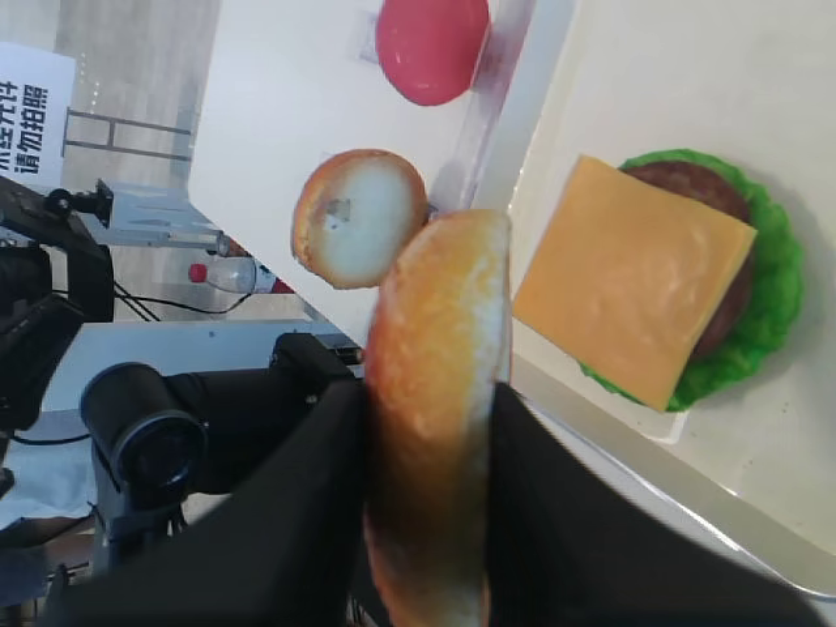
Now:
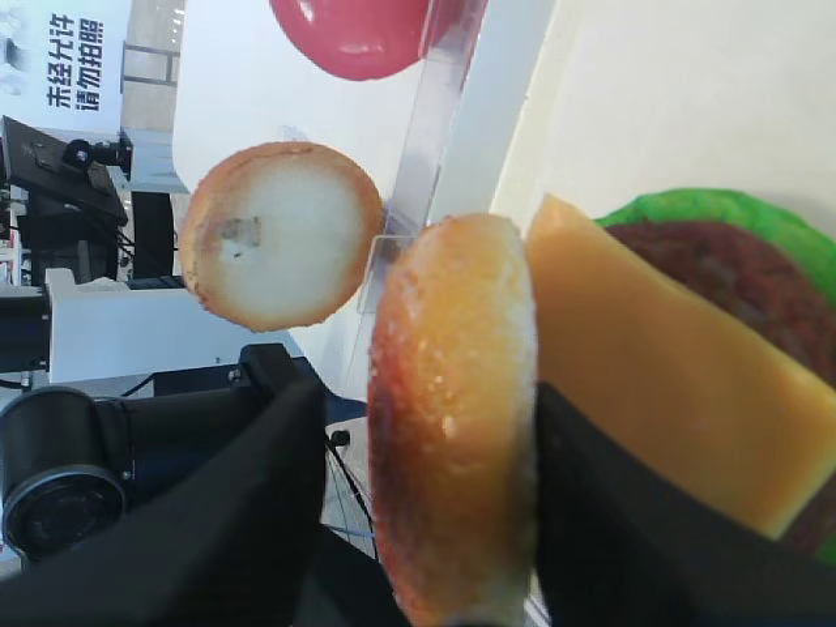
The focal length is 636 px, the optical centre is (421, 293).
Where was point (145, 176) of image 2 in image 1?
[125, 224]
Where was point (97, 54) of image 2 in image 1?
[39, 119]
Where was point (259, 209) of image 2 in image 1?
[350, 194]
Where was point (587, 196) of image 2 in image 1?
hidden
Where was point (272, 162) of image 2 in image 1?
[361, 161]
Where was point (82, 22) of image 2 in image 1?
[27, 89]
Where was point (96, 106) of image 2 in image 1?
[35, 169]
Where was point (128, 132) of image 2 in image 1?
[107, 182]
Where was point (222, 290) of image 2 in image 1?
[322, 253]
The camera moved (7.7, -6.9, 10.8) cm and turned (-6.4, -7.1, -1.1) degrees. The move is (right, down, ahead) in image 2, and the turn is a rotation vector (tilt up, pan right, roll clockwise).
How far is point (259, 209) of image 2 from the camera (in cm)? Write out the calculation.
In image 1: (350, 194)
Lens distortion: small
Without the rotation = (350, 194) rotated by (6.4, 7.1, 1.1) degrees = (431, 120)
Shift in x = 431 - 259 = 172 px
Pixels from centre = 431 - 421 = 10 px
Depth = (focal length · move right - pixels from centre · move ahead) / shift = (636 · 7.7 - 10 · 10.8) / 172 = (4897.2 - 108) / 172 = 4789.2 / 172 = 27.8 cm
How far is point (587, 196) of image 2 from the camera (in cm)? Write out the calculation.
In image 1: hidden, so can't triangulate
Estimated depth ≈ 22.6 cm
